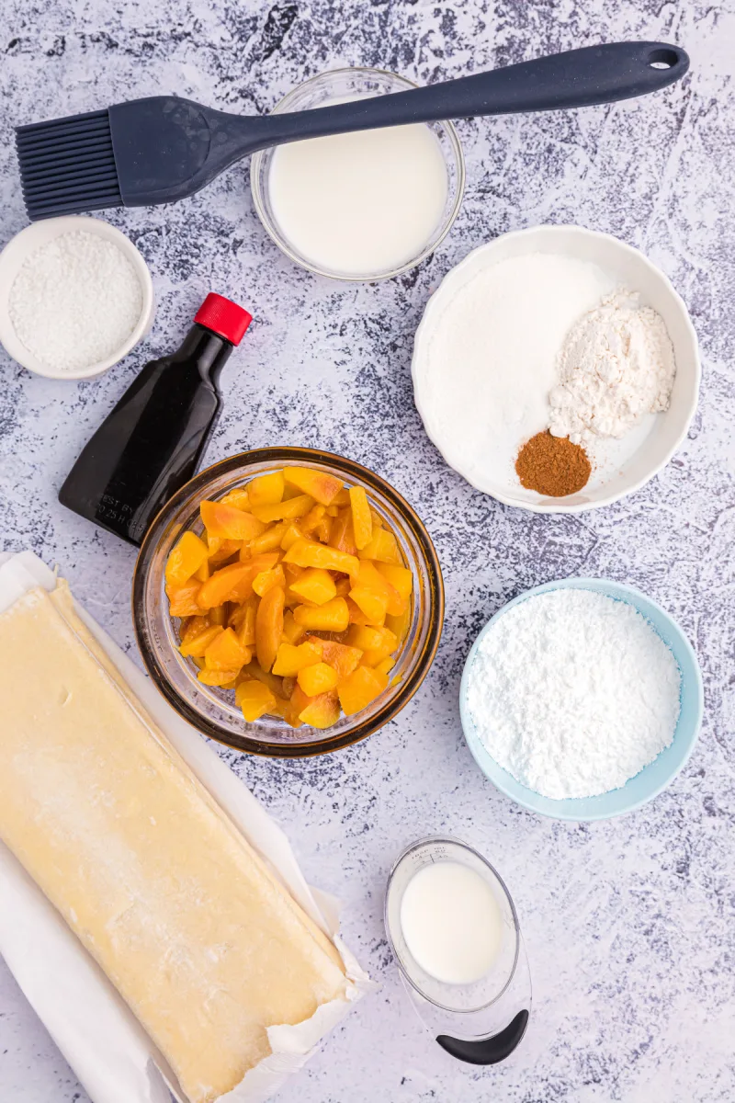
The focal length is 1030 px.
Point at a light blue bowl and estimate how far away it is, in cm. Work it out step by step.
Location: (650, 772)
Endpoints: (537, 810), (672, 618)
Size in the image = √((672 - 537)² + (810 - 618)²) = 235 px
Real size ≈ 10.4 cm
Distance = focal length × real size / size in the image = 1030 × 10.4 / 235 = 45.6 cm
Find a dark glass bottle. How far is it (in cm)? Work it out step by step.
Location: (155, 429)
Endpoints: (96, 524), (235, 303)
Size in the image = √((235 - 96)² + (524 - 303)²) = 261 px
Real size ≈ 11.6 cm
Distance = focal length × real size / size in the image = 1030 × 11.6 / 261 = 45.8 cm
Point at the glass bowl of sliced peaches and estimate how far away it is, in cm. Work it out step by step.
Location: (287, 602)
Endpoints: (139, 556), (436, 646)
Size in the image = √((436 - 139)² + (646 - 556)²) = 310 px
Real size ≈ 12.6 cm
Distance = focal length × real size / size in the image = 1030 × 12.6 / 310 = 41.9 cm
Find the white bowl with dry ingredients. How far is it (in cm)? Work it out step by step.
Location: (556, 369)
Endpoints: (446, 279), (670, 458)
Size in the image = √((670 - 446)² + (458 - 279)²) = 287 px
Real size ≈ 12.8 cm
Distance = focal length × real size / size in the image = 1030 × 12.8 / 287 = 45.9 cm
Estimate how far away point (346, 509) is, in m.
0.43
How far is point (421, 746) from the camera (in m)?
0.48
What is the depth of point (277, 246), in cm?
47.4
